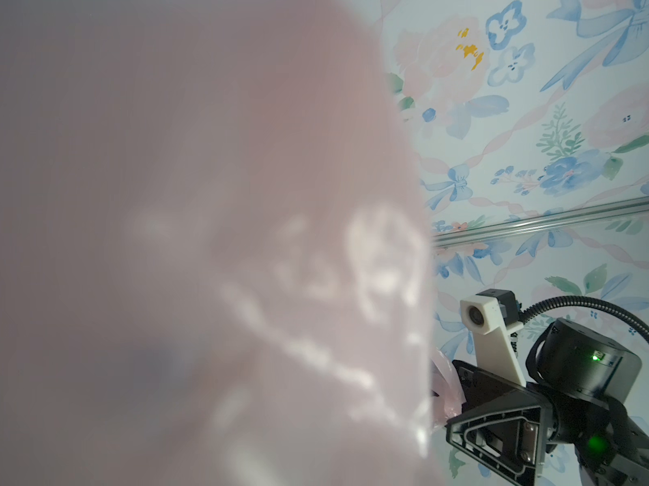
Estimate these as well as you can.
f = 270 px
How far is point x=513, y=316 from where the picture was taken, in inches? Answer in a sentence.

The distance from the camera to point x=513, y=316 is 10.5 inches.

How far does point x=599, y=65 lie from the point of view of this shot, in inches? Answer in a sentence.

Measured from the camera, point x=599, y=65 is 18.8 inches away.

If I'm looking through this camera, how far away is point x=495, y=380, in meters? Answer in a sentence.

Measured from the camera, point x=495, y=380 is 0.255 meters away.

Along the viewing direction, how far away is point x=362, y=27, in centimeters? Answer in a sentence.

Along the camera's viewing axis, point x=362, y=27 is 44.1 centimeters out.

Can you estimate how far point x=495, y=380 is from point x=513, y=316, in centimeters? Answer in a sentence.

The distance of point x=513, y=316 from point x=495, y=380 is about 6.3 centimeters.

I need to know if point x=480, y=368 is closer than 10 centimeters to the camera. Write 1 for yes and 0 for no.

0

